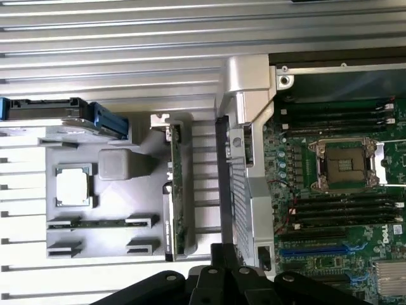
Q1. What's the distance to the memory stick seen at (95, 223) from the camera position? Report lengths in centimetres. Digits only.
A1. 34.9

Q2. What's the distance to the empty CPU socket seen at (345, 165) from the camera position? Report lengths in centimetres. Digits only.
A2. 35.2

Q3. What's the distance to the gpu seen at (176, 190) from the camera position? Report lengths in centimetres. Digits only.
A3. 29.8

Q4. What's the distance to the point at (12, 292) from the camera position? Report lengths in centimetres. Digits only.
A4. 37.2

